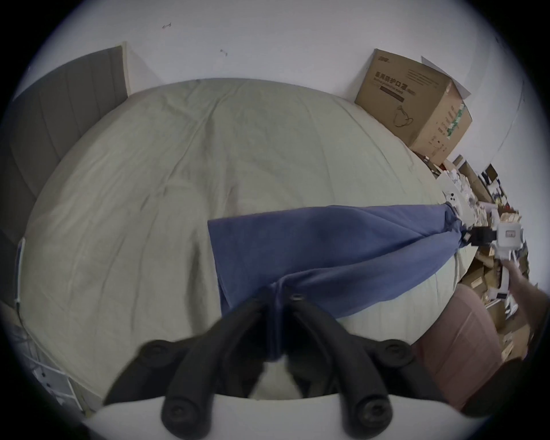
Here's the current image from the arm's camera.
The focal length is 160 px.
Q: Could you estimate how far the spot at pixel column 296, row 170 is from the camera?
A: The distance between the camera and the spot at pixel column 296, row 170 comes out to 25.1 centimetres.
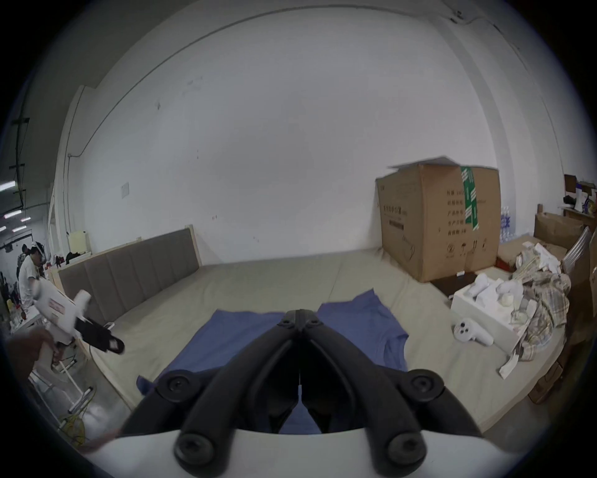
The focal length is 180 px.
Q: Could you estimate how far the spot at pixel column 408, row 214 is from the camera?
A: The distance between the camera and the spot at pixel column 408, row 214 comes out to 70.9 centimetres.
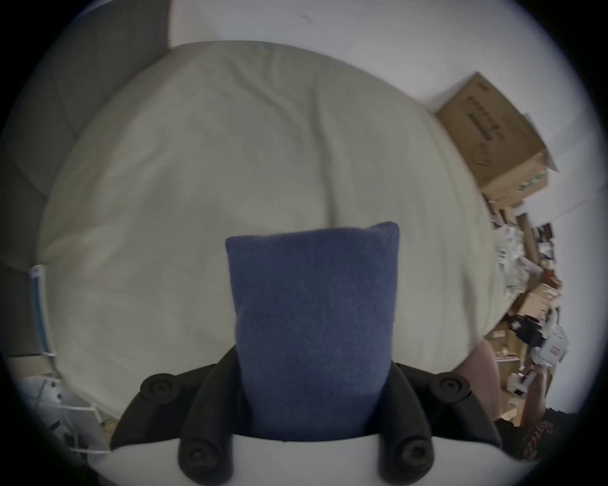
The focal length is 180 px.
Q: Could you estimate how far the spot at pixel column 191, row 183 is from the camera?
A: The distance between the camera and the spot at pixel column 191, row 183 comes out to 19.4 centimetres.
